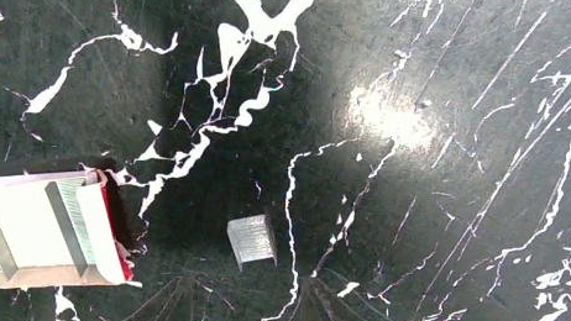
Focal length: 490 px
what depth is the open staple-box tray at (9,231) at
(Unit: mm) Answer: 164
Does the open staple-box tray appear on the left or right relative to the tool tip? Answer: left
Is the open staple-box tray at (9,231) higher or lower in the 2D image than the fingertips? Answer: higher
